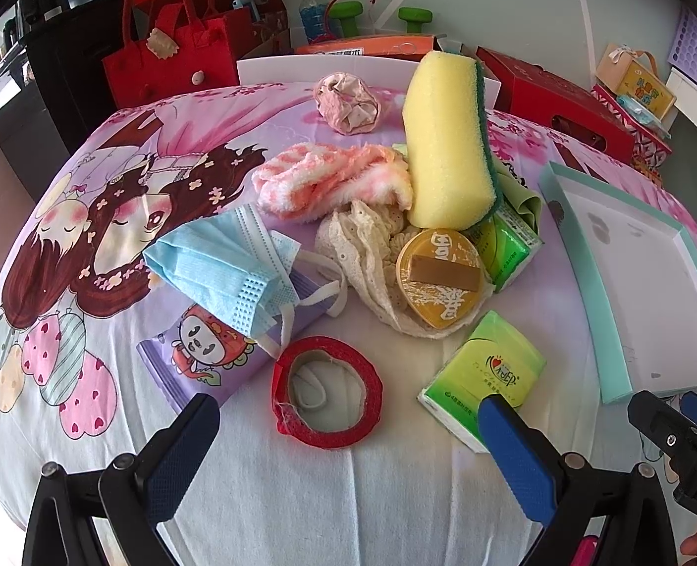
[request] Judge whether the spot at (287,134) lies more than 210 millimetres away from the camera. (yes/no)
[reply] Yes
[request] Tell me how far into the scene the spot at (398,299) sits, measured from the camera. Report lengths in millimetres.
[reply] About 155 millimetres
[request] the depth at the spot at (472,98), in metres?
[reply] About 0.125 metres
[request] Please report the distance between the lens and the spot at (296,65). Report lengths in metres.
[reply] About 0.372 metres
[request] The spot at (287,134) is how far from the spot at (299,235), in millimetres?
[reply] About 144 millimetres
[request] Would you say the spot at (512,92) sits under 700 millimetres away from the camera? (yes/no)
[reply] Yes
